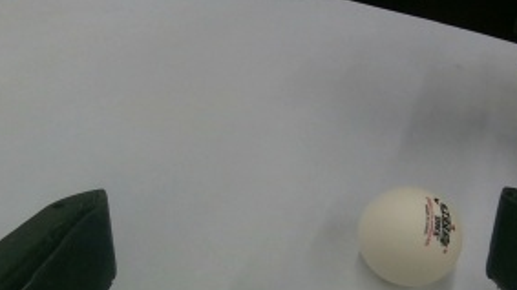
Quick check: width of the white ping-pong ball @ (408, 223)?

around 3.8 cm

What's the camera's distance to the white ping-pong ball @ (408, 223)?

around 14.7 cm

